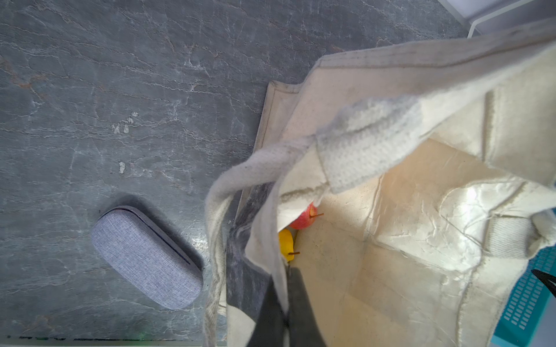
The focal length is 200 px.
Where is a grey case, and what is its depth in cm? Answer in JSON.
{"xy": [136, 247], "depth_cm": 24.6}
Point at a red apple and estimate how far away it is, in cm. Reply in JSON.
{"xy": [305, 219], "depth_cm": 32.0}
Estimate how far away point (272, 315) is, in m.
0.066
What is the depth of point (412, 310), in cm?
26.3
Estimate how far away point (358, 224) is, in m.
0.330
